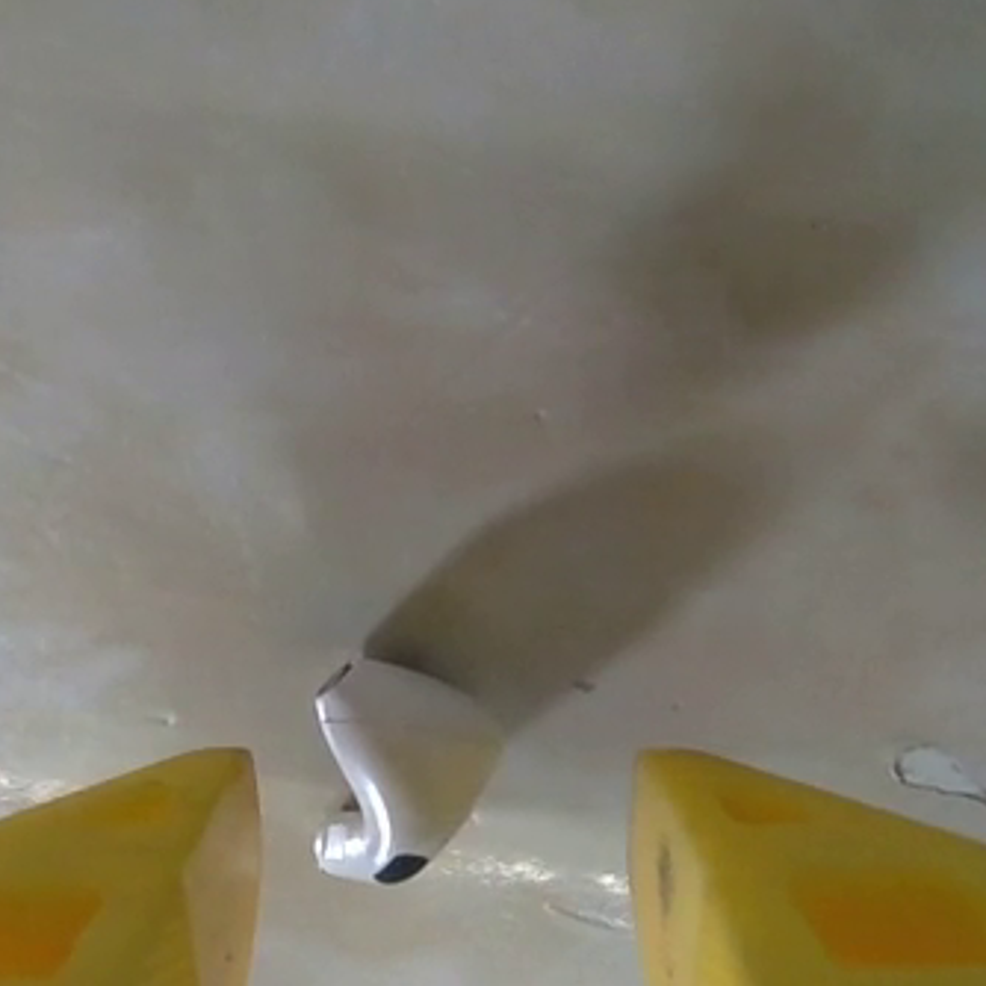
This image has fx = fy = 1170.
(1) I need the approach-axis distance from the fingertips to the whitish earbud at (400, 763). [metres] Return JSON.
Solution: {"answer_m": 0.005}
